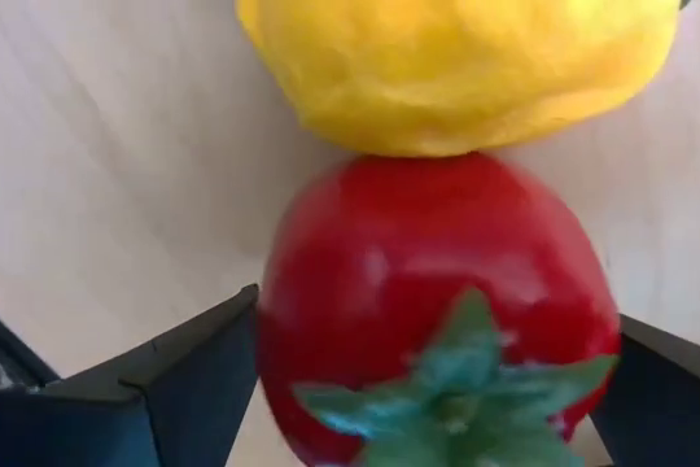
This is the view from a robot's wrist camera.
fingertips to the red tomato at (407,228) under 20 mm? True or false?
false
